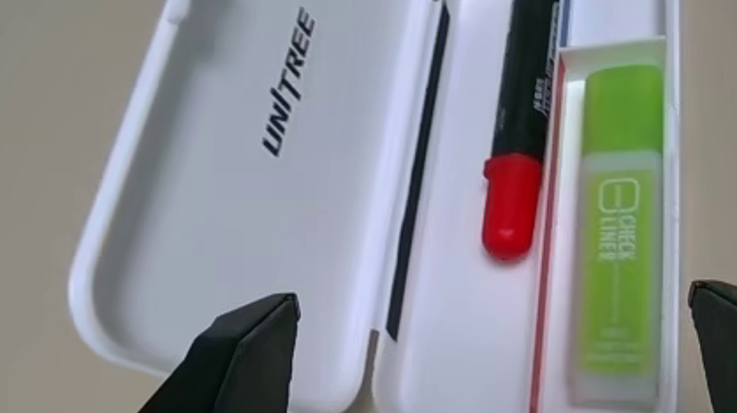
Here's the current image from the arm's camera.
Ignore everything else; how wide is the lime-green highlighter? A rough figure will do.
Approx. 1 in
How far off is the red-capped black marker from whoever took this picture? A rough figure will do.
Approx. 9 in
